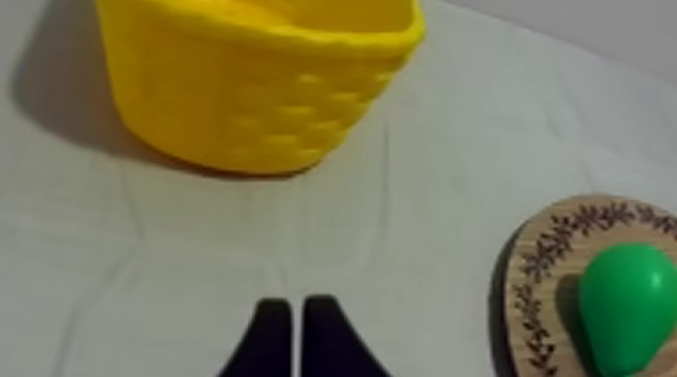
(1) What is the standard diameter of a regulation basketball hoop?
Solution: 18 inches (about 46 cm).
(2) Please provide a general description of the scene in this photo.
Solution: A yellow basket with a woven-look texture stands on a pale, slightly creased surface. To the right, a green pear-shaped object rests on a round wooden board decorated with a dark leafy border. The dark tips of a gripper are visible at the bottom edge.
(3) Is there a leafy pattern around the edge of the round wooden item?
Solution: Yes, a dark leafy pattern runs around its edge.
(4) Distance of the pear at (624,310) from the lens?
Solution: about 37.1 centimeters
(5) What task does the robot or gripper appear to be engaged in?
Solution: Possibly moving an object between board and basket.
